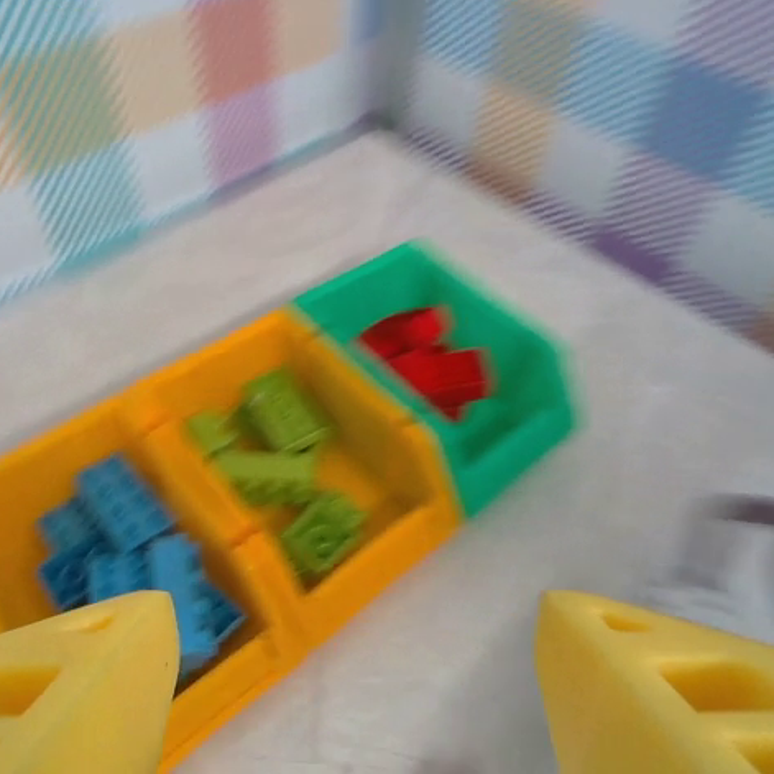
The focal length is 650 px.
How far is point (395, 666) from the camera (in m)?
0.368
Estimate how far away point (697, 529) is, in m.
0.440
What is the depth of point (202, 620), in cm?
32.6
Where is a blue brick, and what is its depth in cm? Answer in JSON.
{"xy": [114, 575], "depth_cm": 34.3}
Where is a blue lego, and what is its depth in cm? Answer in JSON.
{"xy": [127, 511], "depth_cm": 36.6}
